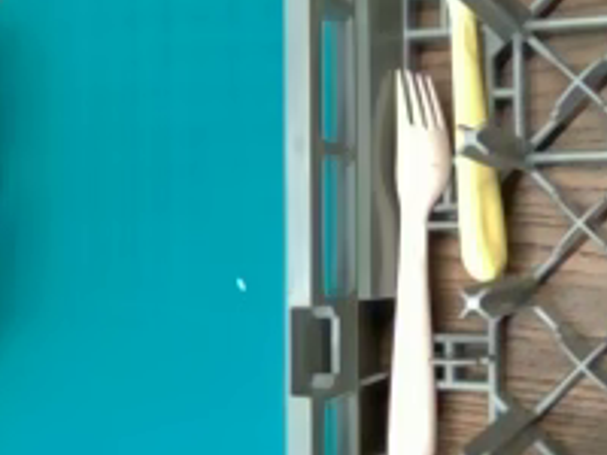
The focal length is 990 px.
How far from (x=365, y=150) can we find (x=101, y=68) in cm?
17.3

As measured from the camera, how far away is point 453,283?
395mm

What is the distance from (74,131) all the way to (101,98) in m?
0.022

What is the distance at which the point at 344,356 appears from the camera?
347 millimetres

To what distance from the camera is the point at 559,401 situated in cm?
38.1

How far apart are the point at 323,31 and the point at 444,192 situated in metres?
0.083

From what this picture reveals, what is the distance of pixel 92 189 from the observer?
48.0 centimetres

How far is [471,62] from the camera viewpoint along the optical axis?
373mm

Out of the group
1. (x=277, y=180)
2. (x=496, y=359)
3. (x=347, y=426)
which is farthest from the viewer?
(x=277, y=180)

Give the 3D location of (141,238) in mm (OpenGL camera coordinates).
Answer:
(-74, -5, -468)

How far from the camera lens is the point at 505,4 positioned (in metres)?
0.359

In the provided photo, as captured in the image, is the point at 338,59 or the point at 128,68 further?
the point at 128,68

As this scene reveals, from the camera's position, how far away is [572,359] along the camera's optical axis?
0.372 m

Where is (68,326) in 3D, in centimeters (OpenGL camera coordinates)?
(-11.1, -4.7, -48.4)

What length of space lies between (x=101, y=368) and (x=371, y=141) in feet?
0.619

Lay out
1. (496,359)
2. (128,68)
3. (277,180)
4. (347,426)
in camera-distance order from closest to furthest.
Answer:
(347,426) → (496,359) → (277,180) → (128,68)

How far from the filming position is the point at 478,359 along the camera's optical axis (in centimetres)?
38.5

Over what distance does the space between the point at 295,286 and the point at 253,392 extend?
12.9 centimetres

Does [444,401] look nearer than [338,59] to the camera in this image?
No

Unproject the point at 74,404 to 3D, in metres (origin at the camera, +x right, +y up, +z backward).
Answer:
(-0.108, -0.085, -0.482)

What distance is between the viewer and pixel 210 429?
1.479 feet

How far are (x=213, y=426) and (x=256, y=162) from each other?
0.120 m
